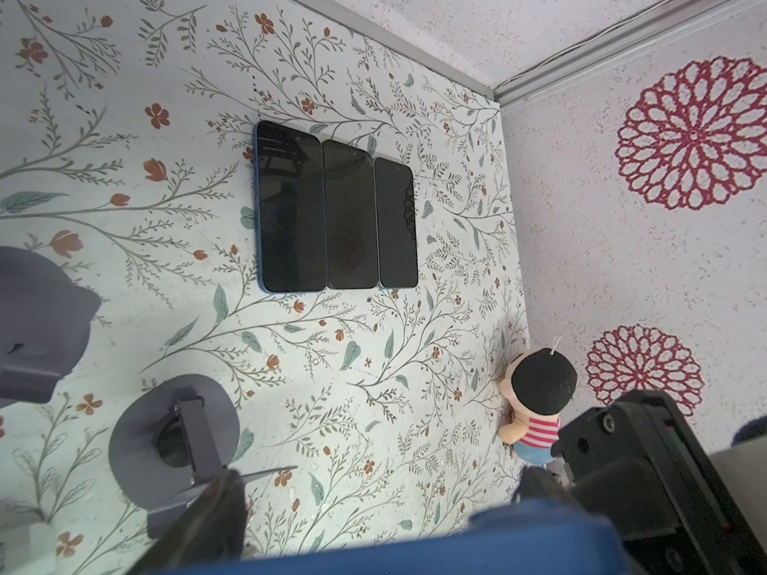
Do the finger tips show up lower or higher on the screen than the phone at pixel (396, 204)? lower
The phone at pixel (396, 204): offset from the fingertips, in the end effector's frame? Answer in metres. 0.018 metres right, 0.037 metres down, 0.381 metres forward
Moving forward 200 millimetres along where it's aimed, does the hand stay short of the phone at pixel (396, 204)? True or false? true
